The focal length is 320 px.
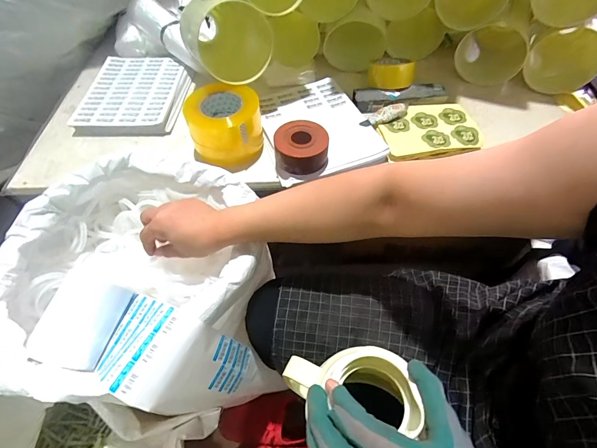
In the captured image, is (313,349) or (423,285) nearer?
(313,349)

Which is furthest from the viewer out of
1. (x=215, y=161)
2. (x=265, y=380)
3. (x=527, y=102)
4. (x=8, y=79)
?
(x=8, y=79)

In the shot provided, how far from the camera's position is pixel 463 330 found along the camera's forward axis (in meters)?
0.414

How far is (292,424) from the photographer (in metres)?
0.747

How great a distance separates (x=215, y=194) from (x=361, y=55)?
1.813 feet

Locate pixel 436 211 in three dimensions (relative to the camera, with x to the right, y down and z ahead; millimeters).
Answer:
(135, -12, 313)

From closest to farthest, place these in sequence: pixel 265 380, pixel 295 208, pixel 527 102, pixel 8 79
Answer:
pixel 295 208, pixel 265 380, pixel 527 102, pixel 8 79

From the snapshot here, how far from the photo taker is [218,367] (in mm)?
445

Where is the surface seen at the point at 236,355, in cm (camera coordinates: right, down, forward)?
(-9.4, 20.0, 48.4)

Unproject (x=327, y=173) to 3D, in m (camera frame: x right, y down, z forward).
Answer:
(0.054, -0.094, 0.587)

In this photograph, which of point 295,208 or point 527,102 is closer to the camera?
point 295,208

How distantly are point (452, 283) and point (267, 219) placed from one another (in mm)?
314

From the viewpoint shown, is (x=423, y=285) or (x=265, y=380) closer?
(x=423, y=285)

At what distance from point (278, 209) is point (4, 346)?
366 millimetres

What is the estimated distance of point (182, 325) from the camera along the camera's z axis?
39.1 centimetres

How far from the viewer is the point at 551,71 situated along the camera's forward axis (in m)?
0.733

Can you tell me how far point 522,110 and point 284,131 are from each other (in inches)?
20.23

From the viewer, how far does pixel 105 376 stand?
1.229 ft

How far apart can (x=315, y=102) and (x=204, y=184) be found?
34.0 cm

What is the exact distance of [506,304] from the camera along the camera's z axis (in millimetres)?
439

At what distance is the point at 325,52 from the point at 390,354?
726mm

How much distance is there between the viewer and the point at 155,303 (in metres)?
0.438

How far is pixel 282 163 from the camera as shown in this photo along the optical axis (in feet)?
1.900
